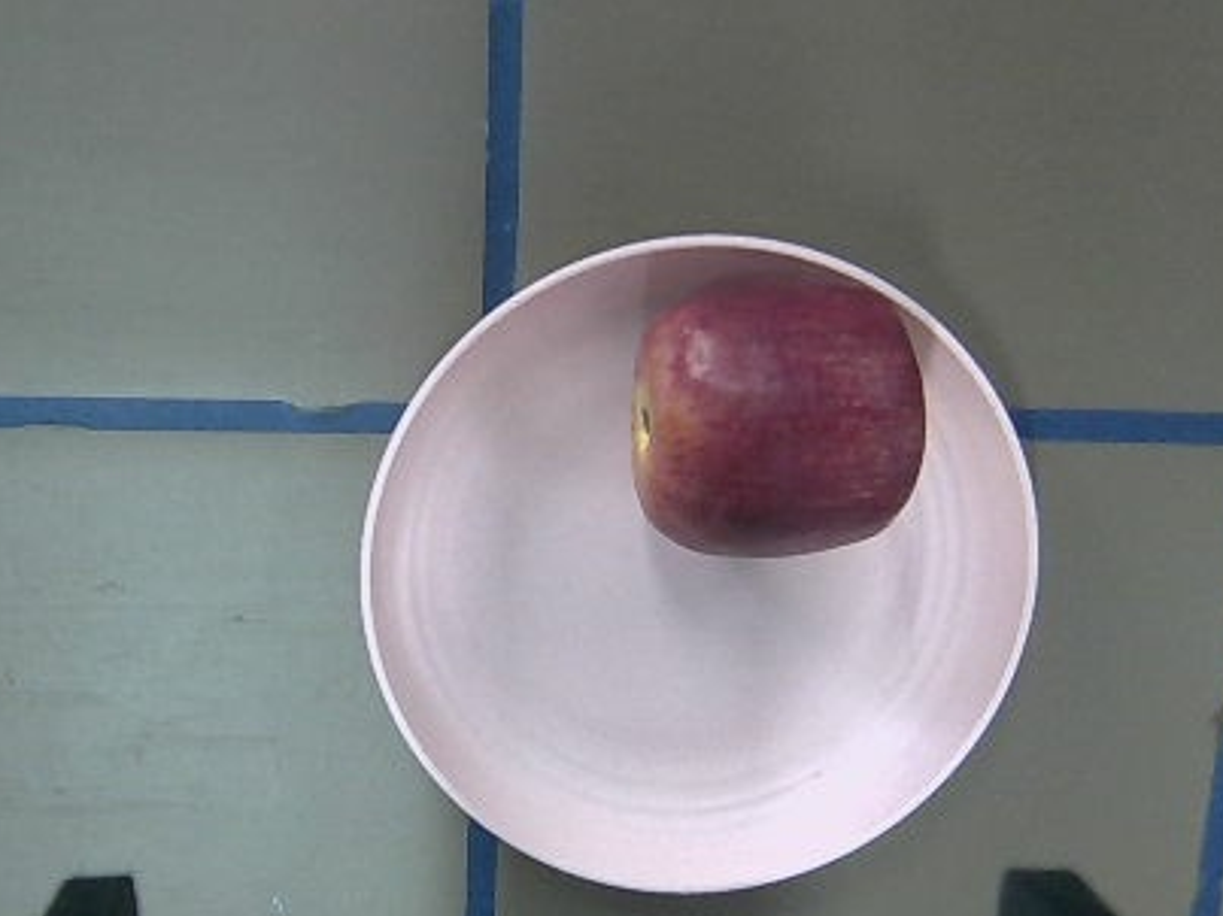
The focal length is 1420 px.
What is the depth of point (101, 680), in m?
0.448
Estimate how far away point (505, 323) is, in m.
0.395
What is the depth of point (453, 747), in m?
0.430
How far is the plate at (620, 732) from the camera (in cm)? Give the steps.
Physical size ≈ 19.6 cm
Opposite edges: (359, 564), (1036, 564)
Apparent size = 1036 - 359 = 677 px
Distance from the camera = focal length * physical size / apparent size = 1420 * 19.6 / 677 = 41.1 cm
